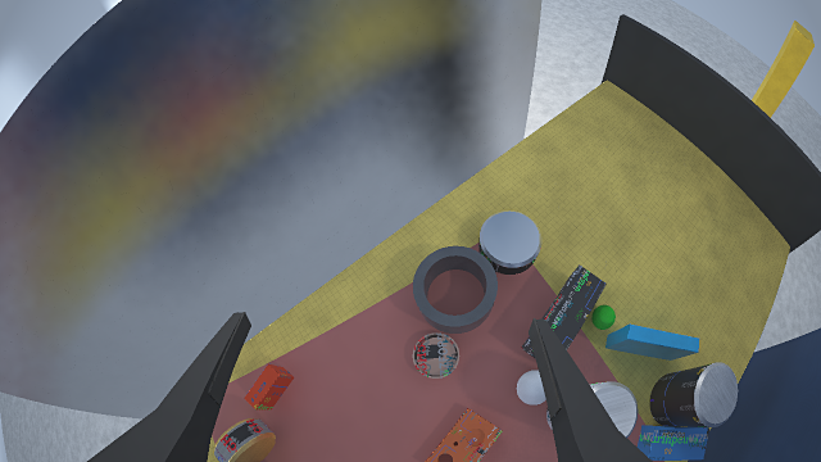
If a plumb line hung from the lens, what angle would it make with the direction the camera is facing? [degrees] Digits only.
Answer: 29
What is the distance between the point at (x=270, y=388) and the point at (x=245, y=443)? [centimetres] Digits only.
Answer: 8.2
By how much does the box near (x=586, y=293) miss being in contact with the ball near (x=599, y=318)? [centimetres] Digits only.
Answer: 0.9
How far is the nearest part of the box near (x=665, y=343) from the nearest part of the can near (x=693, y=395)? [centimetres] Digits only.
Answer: 1.8
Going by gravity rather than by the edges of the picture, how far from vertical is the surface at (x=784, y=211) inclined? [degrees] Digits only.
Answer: 0
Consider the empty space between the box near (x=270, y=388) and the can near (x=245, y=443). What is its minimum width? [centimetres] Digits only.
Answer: 1.1
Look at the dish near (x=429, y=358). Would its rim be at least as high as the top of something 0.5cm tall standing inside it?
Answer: Yes.
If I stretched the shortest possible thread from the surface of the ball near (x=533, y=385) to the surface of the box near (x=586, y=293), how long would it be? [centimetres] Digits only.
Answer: 1.2
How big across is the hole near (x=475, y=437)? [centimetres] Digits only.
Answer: 2.2
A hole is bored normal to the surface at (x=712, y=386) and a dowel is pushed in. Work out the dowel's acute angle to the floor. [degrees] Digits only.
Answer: 90
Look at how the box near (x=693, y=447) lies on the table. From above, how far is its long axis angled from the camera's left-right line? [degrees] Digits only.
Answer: 17
